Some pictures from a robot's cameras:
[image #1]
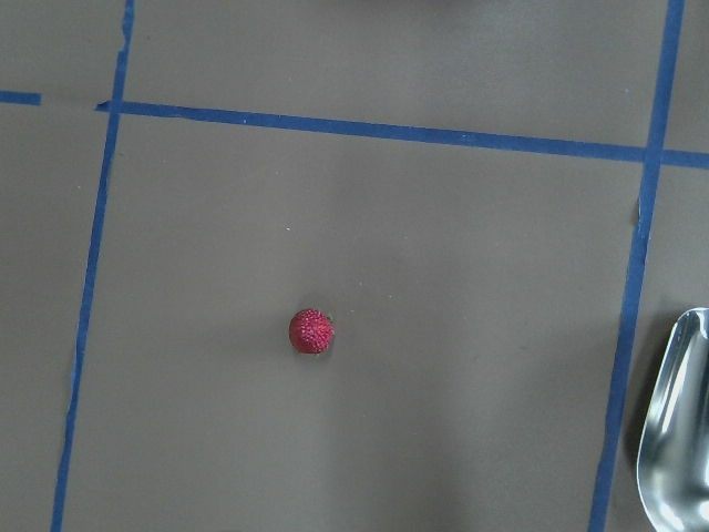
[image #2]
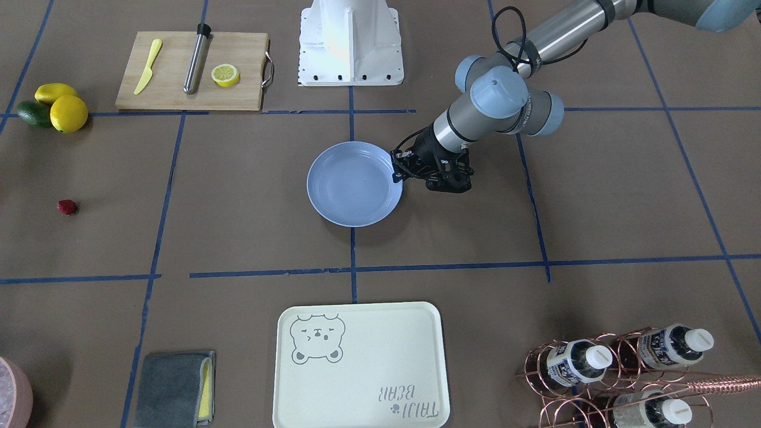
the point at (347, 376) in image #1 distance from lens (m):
0.37
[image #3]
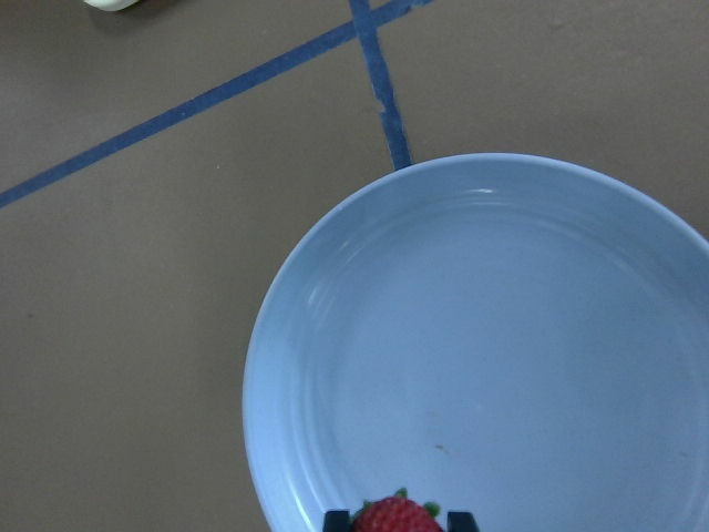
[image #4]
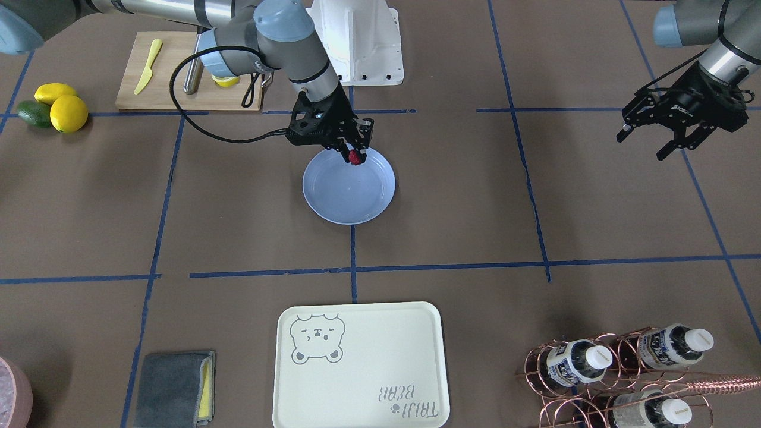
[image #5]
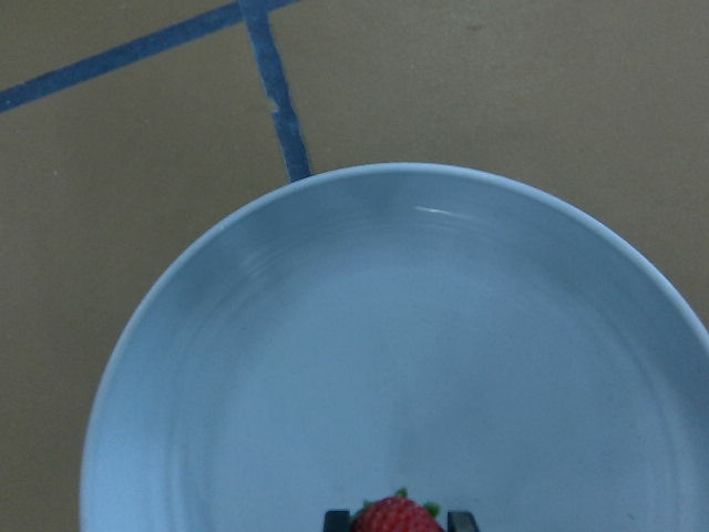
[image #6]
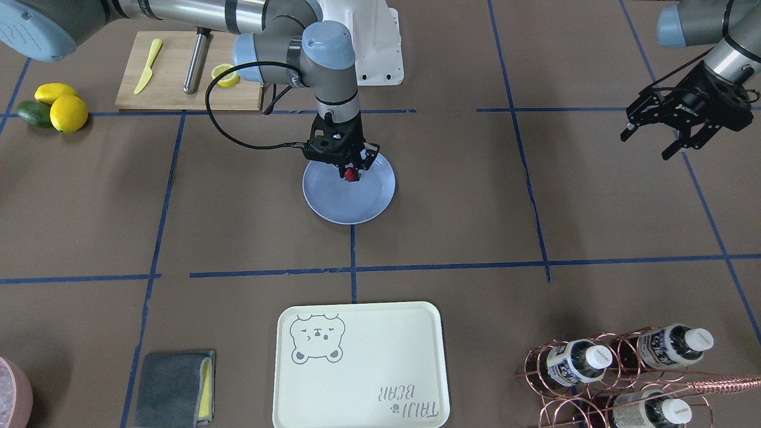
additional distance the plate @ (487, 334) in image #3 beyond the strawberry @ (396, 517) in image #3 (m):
0.08
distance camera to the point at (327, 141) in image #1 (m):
0.38
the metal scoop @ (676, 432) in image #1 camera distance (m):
0.32
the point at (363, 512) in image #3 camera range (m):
0.14
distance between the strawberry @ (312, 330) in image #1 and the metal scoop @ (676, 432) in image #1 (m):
0.24
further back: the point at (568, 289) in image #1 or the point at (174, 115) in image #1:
point at (174, 115) in image #1
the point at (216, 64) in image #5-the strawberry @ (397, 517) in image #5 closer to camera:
strawberry @ (397, 517) in image #5
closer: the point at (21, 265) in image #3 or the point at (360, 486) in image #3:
point at (360, 486) in image #3
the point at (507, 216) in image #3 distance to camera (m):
0.21
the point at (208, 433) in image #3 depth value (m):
0.27
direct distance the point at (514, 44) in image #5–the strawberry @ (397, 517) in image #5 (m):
0.17
